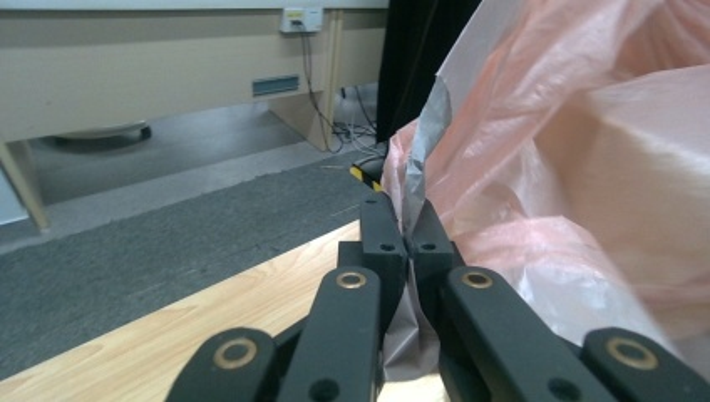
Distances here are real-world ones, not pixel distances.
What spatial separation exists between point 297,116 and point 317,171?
41.0 centimetres

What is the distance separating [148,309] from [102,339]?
797 millimetres

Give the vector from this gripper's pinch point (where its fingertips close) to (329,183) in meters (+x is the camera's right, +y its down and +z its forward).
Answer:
(-0.132, -0.086, 1.528)

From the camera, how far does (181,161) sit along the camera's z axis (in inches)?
64.31

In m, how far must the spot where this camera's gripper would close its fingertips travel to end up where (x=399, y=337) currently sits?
0.039

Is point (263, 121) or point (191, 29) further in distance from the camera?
point (263, 121)

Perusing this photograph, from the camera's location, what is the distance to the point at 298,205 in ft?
4.887

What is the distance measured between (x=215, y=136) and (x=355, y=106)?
82.7cm

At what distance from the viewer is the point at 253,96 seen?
4.822ft

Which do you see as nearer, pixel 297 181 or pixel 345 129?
pixel 297 181

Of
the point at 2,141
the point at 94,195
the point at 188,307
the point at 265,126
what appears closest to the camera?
the point at 188,307

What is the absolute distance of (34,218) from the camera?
1.187 meters

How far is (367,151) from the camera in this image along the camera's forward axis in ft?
6.289

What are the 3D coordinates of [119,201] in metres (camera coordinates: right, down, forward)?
(-0.903, 0.004, 1.377)

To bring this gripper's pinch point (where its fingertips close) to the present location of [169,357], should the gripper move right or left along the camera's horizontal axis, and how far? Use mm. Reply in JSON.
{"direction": "left", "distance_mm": 183}

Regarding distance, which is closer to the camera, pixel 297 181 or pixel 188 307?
pixel 188 307

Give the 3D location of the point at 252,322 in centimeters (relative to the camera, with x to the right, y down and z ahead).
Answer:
(-10.8, 12.7, 37.7)

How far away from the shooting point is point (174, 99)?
1.289 meters

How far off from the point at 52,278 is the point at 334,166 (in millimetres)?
1124

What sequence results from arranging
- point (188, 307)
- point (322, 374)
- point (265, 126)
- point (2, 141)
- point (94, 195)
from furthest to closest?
point (265, 126) → point (94, 195) → point (2, 141) → point (188, 307) → point (322, 374)

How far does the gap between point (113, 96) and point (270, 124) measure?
92.1 centimetres

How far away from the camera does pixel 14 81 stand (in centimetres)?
99.7

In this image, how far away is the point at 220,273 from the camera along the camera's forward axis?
3.814ft

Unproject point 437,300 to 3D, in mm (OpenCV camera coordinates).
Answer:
(18, 22, 81)

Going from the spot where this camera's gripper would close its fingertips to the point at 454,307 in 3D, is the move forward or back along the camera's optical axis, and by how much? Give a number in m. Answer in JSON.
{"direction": "back", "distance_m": 0.046}

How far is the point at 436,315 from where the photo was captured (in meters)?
0.081

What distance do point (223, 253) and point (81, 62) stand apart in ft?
2.326
